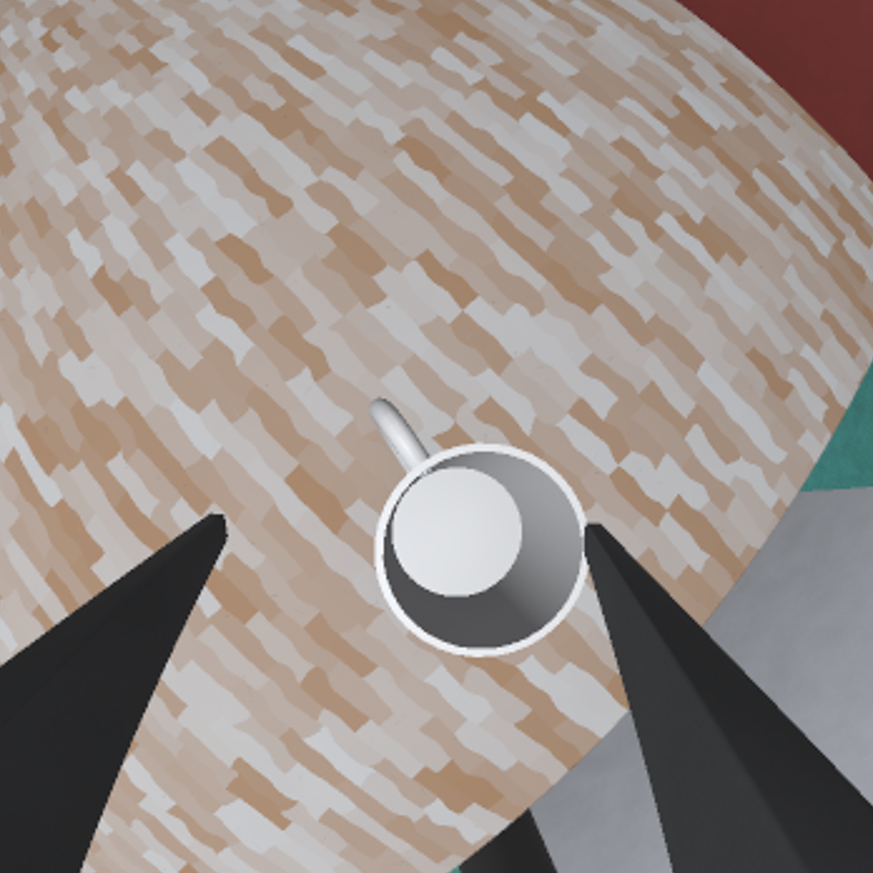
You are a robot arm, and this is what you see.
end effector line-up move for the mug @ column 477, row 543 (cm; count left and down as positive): -2.6, 9.8
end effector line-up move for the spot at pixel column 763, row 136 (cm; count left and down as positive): -27.3, -16.5
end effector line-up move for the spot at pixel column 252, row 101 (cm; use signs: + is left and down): 13.1, -17.1
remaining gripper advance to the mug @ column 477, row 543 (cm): 15.5
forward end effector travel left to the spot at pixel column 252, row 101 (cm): 28.2
